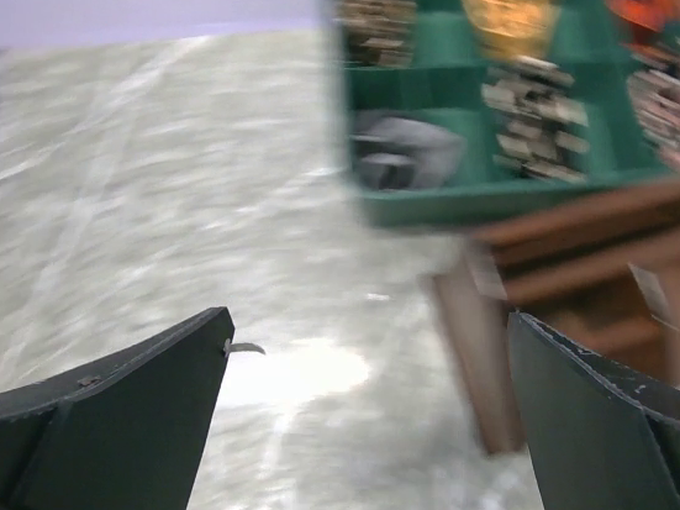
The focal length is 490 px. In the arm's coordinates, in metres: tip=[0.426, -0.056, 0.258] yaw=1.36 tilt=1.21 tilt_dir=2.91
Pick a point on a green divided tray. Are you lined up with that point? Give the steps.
Green divided tray: at (439, 88)
Spot straight below the gripper: (362, 384)
Gap right in the image ≈ 0.058 m
Gap up in the image ≈ 0.242 m
Image right, in the arm's axes = (cos(yaw), sin(yaw)) = (cos(1.36), sin(1.36)) = (0.209, 0.978)
Image up, in the arm's axes = (-sin(yaw), cos(yaw)) = (-0.978, 0.209)
Move = gap right × image right + gap up × image up = 0.058 × (0.209, 0.978) + 0.242 × (-0.978, 0.209) = (-0.225, 0.107) m
Target = tip + move = (0.426, -0.056) + (-0.225, 0.107) = (0.201, 0.051) m
Length of the move = √((-0.225)² + 0.107²) = 0.249 m
Lined up (within 0.02 m)? 0.249 ≥ 0.02, so no
